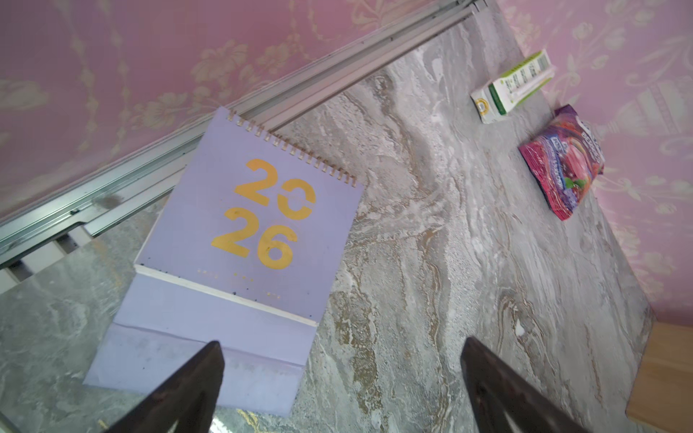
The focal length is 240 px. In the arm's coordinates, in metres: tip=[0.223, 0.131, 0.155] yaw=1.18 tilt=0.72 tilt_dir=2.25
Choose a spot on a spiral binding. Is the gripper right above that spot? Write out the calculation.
Spiral binding: pixel (321, 164)
Where the gripper would land: (286, 295)
Gap right in the image ≈ 0.030 m
Gap up in the image ≈ 0.115 m
Image right, in the arm's axes = (cos(yaw), sin(yaw)) = (cos(1.18), sin(1.18)) = (0.381, 0.925)
Image up, in the arm's axes = (-sin(yaw), cos(yaw)) = (-0.925, 0.381)
Move = gap right × image right + gap up × image up = 0.030 × (0.381, 0.925) + 0.115 × (-0.925, 0.381) = (-0.095, 0.072) m
Target = tip + move = (0.223, 0.131) + (-0.095, 0.072) = (0.128, 0.203) m
Distance to move = √((-0.095)² + 0.072²) = 0.119 m
Lined up (within 0.02 m)? 0.119 ≥ 0.02, so no
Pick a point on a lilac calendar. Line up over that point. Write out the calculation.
Lilac calendar: pixel (236, 263)
Where the gripper would land: (286, 295)
Gap right in the image ≈ -0.041 m
Gap up in the image ≈ 0.026 m
Image right, in the arm's axes = (cos(yaw), sin(yaw)) = (cos(1.18), sin(1.18)) = (0.381, 0.925)
Image up, in the arm's axes = (-sin(yaw), cos(yaw)) = (-0.925, 0.381)
Move = gap right × image right + gap up × image up = -0.041 × (0.381, 0.925) + 0.026 × (-0.925, 0.381) = (-0.040, -0.028) m
Target = tip + move = (0.223, 0.131) + (-0.040, -0.028) = (0.183, 0.103) m
Distance to move = √((-0.040)² + (-0.028)²) = 0.049 m
Already lined up (within 0.02 m)? 0.049 ≥ 0.02, so no
